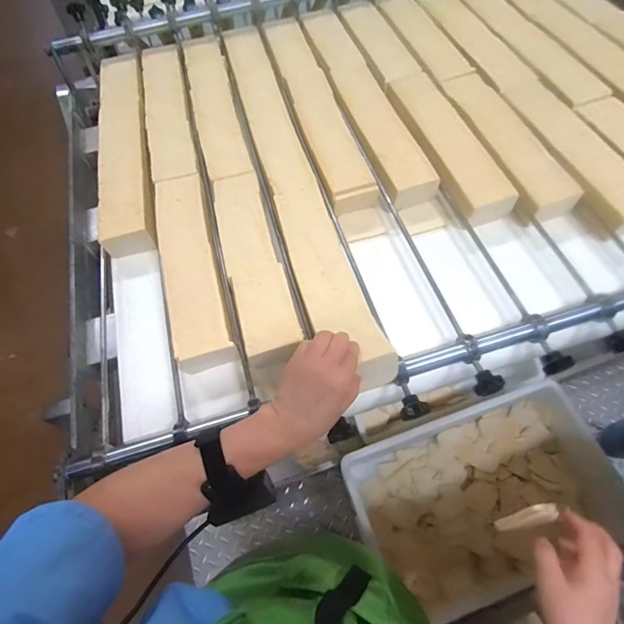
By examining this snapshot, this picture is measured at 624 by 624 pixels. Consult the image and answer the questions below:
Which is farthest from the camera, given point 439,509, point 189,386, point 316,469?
point 316,469

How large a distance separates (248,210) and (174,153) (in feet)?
0.66

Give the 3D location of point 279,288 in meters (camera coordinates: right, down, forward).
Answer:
(-0.046, -0.034, 0.556)

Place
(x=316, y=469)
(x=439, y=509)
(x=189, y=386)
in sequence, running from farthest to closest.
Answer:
(x=316, y=469) → (x=439, y=509) → (x=189, y=386)

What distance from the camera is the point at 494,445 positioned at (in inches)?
46.79

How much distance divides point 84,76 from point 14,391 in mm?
1784

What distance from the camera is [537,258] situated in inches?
24.16

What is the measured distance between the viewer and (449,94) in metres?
0.73

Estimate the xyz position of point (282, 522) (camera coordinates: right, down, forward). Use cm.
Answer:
(-9.5, 67.7, 127.0)

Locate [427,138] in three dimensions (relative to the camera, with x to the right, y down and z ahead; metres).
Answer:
(0.202, -0.305, 0.697)

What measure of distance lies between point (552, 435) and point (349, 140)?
3.508ft

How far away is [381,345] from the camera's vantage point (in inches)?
18.41

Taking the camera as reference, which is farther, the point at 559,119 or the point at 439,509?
the point at 439,509

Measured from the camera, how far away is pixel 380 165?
26.52 inches

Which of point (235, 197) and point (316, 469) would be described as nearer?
point (235, 197)

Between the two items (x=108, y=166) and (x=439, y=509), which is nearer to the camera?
(x=108, y=166)

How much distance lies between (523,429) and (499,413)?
79 mm

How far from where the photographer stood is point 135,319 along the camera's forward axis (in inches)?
23.33

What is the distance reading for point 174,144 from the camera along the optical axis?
0.71m

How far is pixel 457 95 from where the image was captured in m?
0.73

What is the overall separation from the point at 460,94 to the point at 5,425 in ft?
7.96

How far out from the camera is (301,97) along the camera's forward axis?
759 mm

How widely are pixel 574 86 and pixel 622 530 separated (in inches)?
42.85
